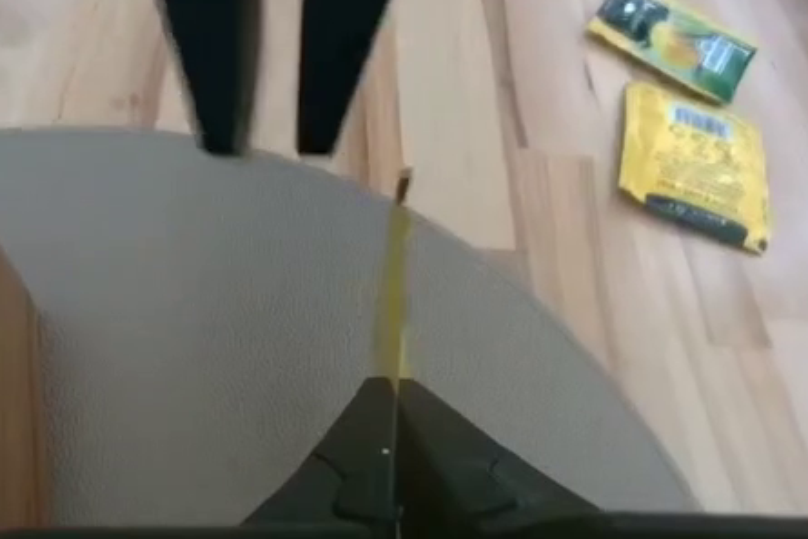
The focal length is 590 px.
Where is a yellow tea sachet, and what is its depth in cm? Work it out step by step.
Location: (694, 155)
Endpoints: (626, 141), (766, 191)
Apparent size = √((766 − 626)² + (191 − 141)²) = 149 px
Physical size ≈ 6.4 cm
Depth = focal length × physical size / apparent size = 590 × 6.4 / 149 = 25.3 cm
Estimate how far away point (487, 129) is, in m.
0.241
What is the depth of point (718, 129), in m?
0.259
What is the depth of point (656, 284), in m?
0.219
